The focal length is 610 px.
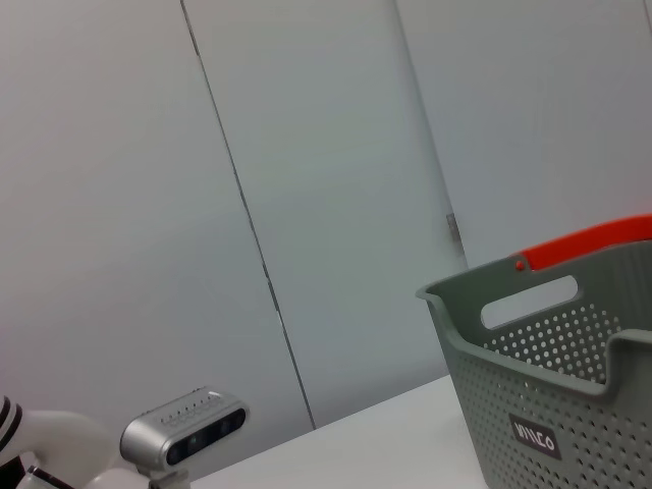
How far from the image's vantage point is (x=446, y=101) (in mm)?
876

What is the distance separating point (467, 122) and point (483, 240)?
0.17 metres

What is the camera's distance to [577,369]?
623mm

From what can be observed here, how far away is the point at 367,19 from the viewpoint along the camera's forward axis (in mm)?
928

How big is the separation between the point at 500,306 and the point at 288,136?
400 millimetres

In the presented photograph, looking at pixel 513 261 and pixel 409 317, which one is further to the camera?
pixel 409 317

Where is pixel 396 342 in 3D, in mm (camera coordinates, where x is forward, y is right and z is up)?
(948, 99, -148)

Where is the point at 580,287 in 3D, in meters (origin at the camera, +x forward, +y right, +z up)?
(0.624, 0.249, -0.041)

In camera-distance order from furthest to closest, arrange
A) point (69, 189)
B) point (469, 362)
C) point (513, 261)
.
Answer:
point (69, 189) → point (513, 261) → point (469, 362)

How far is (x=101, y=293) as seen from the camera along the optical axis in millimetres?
873

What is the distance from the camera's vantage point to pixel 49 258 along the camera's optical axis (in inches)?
33.86

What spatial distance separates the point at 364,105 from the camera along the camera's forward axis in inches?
36.64

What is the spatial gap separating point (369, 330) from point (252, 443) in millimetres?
240

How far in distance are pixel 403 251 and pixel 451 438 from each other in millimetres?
317

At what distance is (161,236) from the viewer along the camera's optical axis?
2.906ft

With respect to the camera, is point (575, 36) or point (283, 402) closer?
point (575, 36)

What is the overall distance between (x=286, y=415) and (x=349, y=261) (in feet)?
0.81

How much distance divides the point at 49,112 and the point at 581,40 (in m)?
0.68

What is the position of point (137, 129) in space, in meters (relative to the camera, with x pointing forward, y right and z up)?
(0.877, -0.276, 0.166)

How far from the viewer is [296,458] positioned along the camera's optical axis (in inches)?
31.01

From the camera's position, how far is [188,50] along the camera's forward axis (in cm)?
88.8

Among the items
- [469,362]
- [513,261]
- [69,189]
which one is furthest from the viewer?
[69,189]
